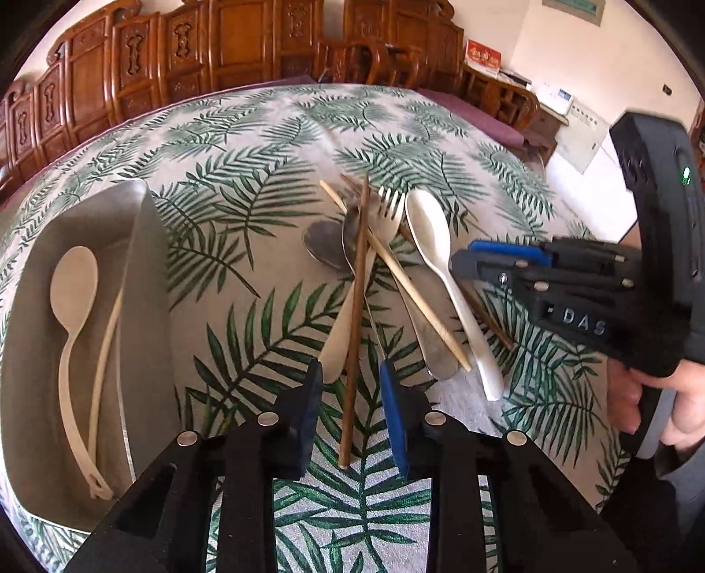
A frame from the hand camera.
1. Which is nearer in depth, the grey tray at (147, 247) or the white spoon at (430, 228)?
grey tray
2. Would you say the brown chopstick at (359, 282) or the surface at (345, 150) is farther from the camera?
surface at (345, 150)
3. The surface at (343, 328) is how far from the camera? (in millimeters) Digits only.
144
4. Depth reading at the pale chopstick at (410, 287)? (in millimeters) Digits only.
161
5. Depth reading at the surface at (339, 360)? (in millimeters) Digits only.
136
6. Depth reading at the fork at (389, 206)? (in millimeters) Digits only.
195
